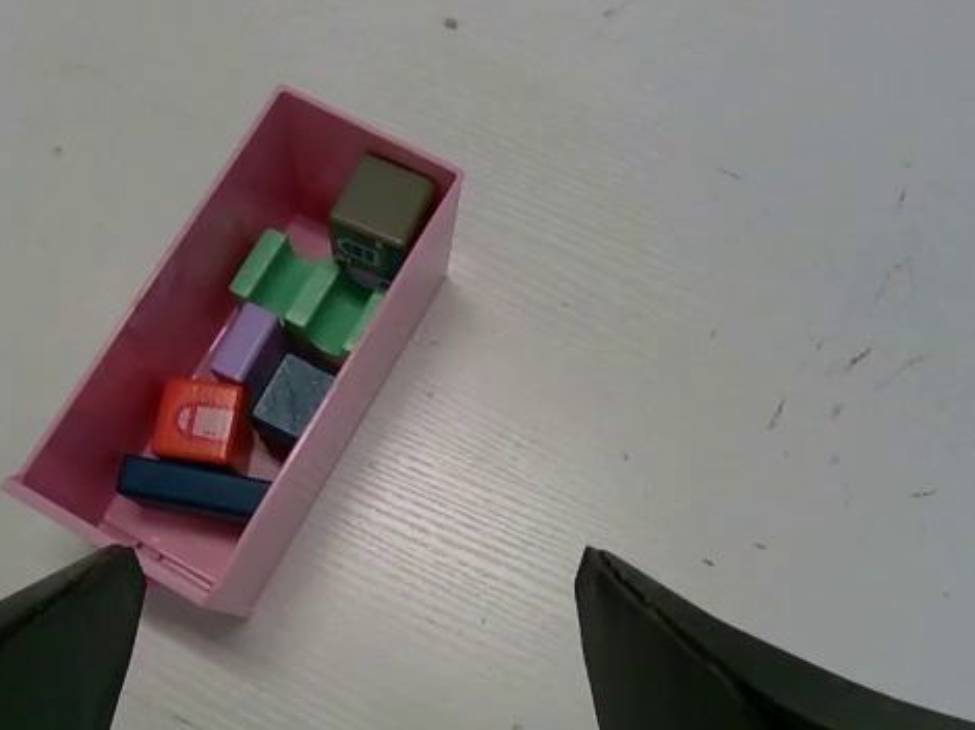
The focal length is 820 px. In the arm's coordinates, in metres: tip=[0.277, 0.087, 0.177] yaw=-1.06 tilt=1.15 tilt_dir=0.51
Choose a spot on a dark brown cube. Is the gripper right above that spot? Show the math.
Dark brown cube: pixel (378, 208)
Where the gripper would land: (377, 636)
Gap right in the picture ≈ 0.000 m
Gap up in the picture ≈ 0.139 m
Picture right, in the arm's axes = (cos(yaw), sin(yaw)) = (cos(-1.06), sin(-1.06)) = (0.489, -0.872)
Picture up, in the arm's axes = (-sin(yaw), cos(yaw)) = (0.872, 0.489)
Move = gap right × picture right + gap up × picture up = 0.000 × (0.489, -0.872) + 0.139 × (0.872, 0.489) = (0.121, 0.068) m
Target = tip + move = (0.277, 0.087) + (0.121, 0.068) = (0.398, 0.155) m
Length of the move = √(0.121² + 0.068²) = 0.139 m
Lined up (within 0.02 m)? 0.139 ≥ 0.02, so no
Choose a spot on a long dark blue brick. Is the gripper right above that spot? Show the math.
Long dark blue brick: pixel (193, 490)
Where the gripper would land: (377, 636)
Gap right in the picture ≈ -0.065 m
Gap up in the picture ≈ 0.048 m
Picture right, in the arm's axes = (cos(yaw), sin(yaw)) = (cos(-1.06), sin(-1.06)) = (0.489, -0.872)
Picture up, in the arm's axes = (-sin(yaw), cos(yaw)) = (0.872, 0.489)
Move = gap right × picture right + gap up × picture up = -0.065 × (0.489, -0.872) + 0.048 × (0.872, 0.489) = (0.010, 0.080) m
Target = tip + move = (0.277, 0.087) + (0.010, 0.080) = (0.287, 0.167) m
Length of the move = √(0.010² + 0.080²) = 0.081 m
Lined up (within 0.02 m)? 0.081 ≥ 0.02, so no
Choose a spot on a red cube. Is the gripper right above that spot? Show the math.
Red cube: pixel (202, 424)
Where the gripper would land: (377, 636)
Gap right in the picture ≈ -0.064 m
Gap up in the picture ≈ 0.072 m
Picture right, in the arm's axes = (cos(yaw), sin(yaw)) = (cos(-1.06), sin(-1.06)) = (0.489, -0.872)
Picture up, in the arm's axes = (-sin(yaw), cos(yaw)) = (0.872, 0.489)
Move = gap right × picture right + gap up × picture up = -0.064 × (0.489, -0.872) + 0.072 × (0.872, 0.489) = (0.031, 0.091) m
Target = tip + move = (0.277, 0.087) + (0.031, 0.091) = (0.308, 0.178) m
Length of the move = √(0.031² + 0.091²) = 0.096 m
Lined up (within 0.02 m)? 0.096 ≥ 0.02, so no
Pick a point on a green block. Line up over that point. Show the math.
Green block: pixel (303, 291)
Where the gripper would land: (377, 636)
Gap right in the picture ≈ -0.029 m
Gap up in the picture ≈ 0.125 m
Picture right, in the arm's axes = (cos(yaw), sin(yaw)) = (cos(-1.06), sin(-1.06)) = (0.489, -0.872)
Picture up, in the arm's axes = (-sin(yaw), cos(yaw)) = (0.872, 0.489)
Move = gap right × picture right + gap up × picture up = -0.029 × (0.489, -0.872) + 0.125 × (0.872, 0.489) = (0.095, 0.086) m
Target = tip + move = (0.277, 0.087) + (0.095, 0.086) = (0.372, 0.173) m
Length of the move = √(0.095² + 0.086²) = 0.128 m
Lined up to begin with (within 0.02 m)? 0.128 ≥ 0.02, so no
